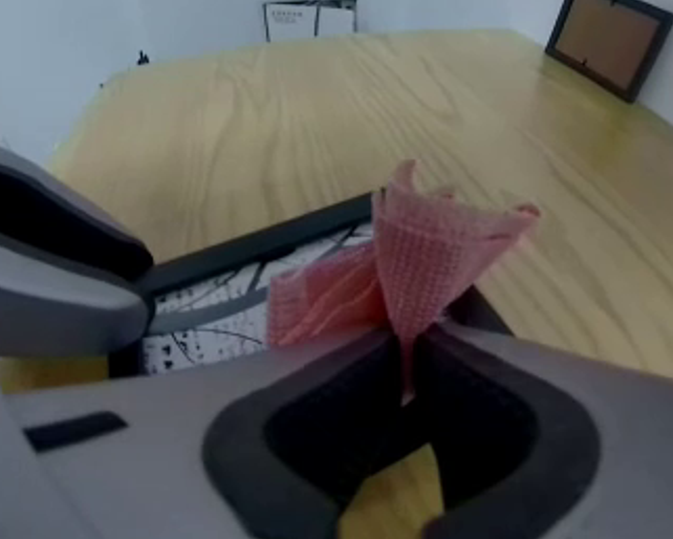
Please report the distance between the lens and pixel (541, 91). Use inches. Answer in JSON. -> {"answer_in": 9.4}
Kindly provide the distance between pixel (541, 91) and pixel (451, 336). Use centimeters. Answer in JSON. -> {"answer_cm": 29.7}
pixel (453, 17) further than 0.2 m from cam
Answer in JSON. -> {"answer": true}
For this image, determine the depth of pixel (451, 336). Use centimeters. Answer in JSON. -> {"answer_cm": 9.5}
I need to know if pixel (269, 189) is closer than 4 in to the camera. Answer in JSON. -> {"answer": false}
